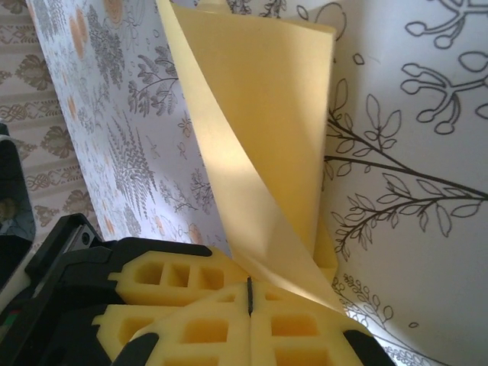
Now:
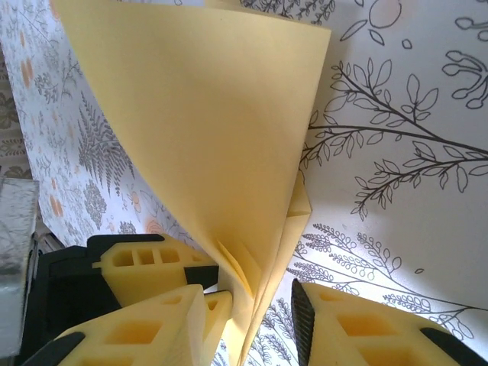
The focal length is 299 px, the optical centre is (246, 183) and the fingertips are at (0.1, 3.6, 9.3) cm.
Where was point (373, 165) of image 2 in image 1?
[347, 200]
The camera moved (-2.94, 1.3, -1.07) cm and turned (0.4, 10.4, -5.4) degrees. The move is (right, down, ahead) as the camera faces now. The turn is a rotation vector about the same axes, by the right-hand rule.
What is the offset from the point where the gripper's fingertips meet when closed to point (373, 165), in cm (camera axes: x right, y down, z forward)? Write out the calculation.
Match in image 1: (347, 200)
Lens distortion: small
Corrected for the turn = (347, 200) rotated by (-0.4, -10.4, 5.4) degrees = (288, 208)
Disparity in x = 288 - 373 = -85 px
Pixels from centre = 288 - 246 = 42 px
Depth = (focal length × move right - pixels from centre × move ahead) / disparity = (299 × (-2.94) - 42 × (-1.07)) / (-85) = (-879.06 - (-44.94)) / (-85) = -834.12 / (-85) = 9.8 cm
Right of the camera = (x - centre x) × depth / focal length = (373 - 246) × 9.8 / 299 = 4.2 cm
Down from the camera = (y - centre y) × depth / focal length = (165 - 183) × 9.8 / 299 = -0.6 cm
From the fingertips = (right, down, depth) - fingertips = (4.2, -0.6, 9.8) - (0.1, 3.6, 9.3) = (4.1, -4.2, 0.5) cm
If I closed now, would that point be between the fingertips? no
